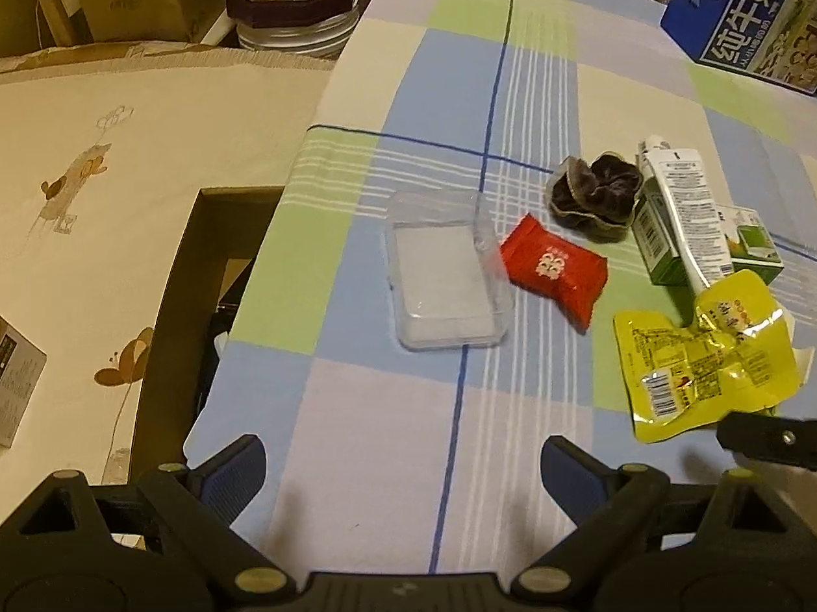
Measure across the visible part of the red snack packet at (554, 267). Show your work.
True span ≈ 6.3 cm
Endpoints: (509, 235), (597, 298)
Span in the image = sqrt((597 - 509)^2 + (298 - 235)^2) = 108 px
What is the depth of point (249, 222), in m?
0.513
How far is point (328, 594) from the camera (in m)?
0.058
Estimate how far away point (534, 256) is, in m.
0.264
